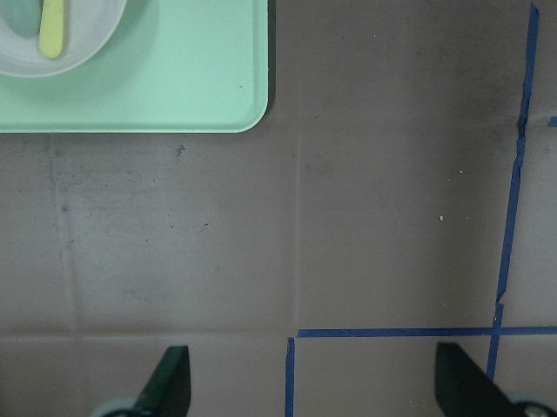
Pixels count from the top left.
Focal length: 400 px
Prompt: Guess how far the spot at pixel x=150, y=207 is from the lens. A rough figure will do.
Response: Close to 42 centimeters.

Prompt: What's the length of the vector from the spot at pixel x=154, y=19 to the spot at pixel x=124, y=189? A rough figure will do.
Response: Close to 17 centimeters.

Prompt: Distance between the spot at pixel x=101, y=70 and the spot at pixel x=150, y=207 please
A rough figure will do.
Response: I'd say 14 centimeters.

Prompt: Now find how far the spot at pixel x=300, y=191 is from the spot at pixel x=196, y=270. A rough figure will do.
Response: Estimated: 14 centimeters.

Prompt: What is the depth value of the spot at pixel x=124, y=189? A rough figure will do.
Response: 41 centimeters, roughly.

Prompt: How far away does the spot at pixel x=170, y=104 sit from the point where this was shot? A rough figure will do.
Response: It's roughly 40 centimeters from the lens.

